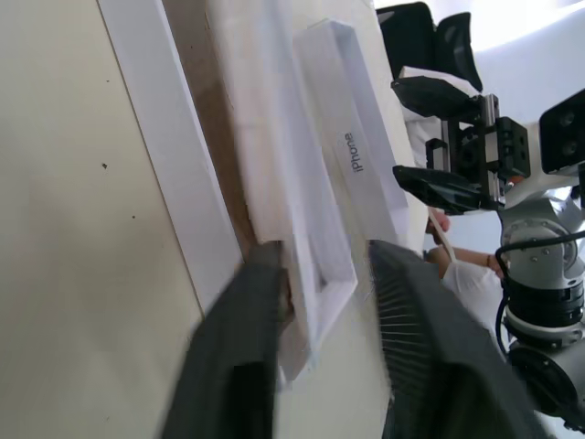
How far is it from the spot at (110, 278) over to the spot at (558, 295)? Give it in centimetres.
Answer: 34.0 centimetres
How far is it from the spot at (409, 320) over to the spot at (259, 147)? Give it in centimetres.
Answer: 6.1 centimetres
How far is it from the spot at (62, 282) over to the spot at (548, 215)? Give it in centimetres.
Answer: 32.7 centimetres
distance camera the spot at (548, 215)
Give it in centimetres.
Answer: 28.3 centimetres
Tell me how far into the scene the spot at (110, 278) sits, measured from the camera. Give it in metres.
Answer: 0.121 metres
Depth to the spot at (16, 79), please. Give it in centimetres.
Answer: 10.7 centimetres
